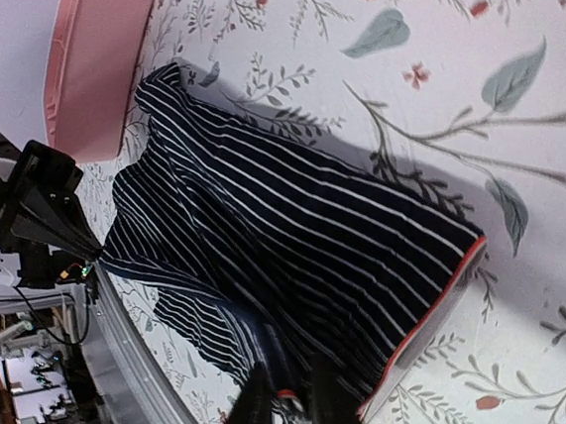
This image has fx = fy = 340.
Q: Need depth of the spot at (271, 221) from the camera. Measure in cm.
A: From where the picture was taken, the spot at (271, 221) is about 17.2 cm away.
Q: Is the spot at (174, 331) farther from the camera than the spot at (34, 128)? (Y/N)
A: N
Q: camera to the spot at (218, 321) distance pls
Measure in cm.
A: The z-distance from the camera to the spot at (218, 321) is 22.1 cm.
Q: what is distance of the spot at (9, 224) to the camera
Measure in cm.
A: Seen from the camera, the spot at (9, 224) lies at a depth of 21.5 cm.
